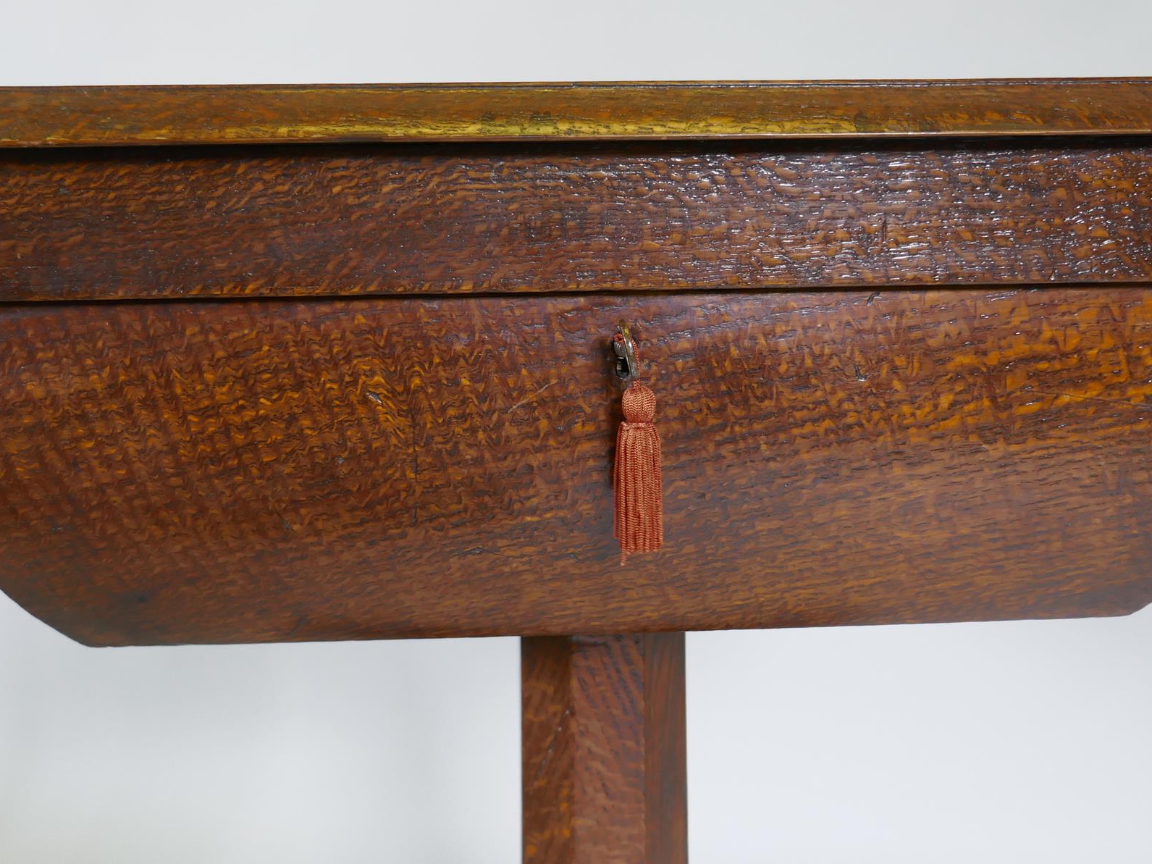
### Wider than 1 inch? I mean the red tassel.
No.

### Longest side of the red tassel — how long (inches)? Digits only.
2.3

### Find the distance between the red tassel and the camera. (in inches) Digits only.
27.6

